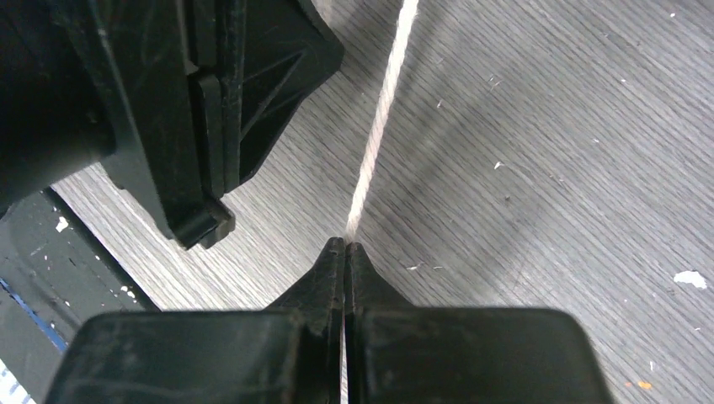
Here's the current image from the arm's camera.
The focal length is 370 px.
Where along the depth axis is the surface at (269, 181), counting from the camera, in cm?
Roughly 17.3 centimeters.
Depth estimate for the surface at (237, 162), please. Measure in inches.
Roughly 4.1 inches.
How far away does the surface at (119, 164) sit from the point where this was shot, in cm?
Roughly 8.2 centimeters.
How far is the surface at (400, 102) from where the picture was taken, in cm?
Roughly 15.5 centimeters.
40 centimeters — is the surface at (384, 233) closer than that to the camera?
Yes.
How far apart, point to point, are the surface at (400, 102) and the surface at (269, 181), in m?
Roughly 0.071 meters.
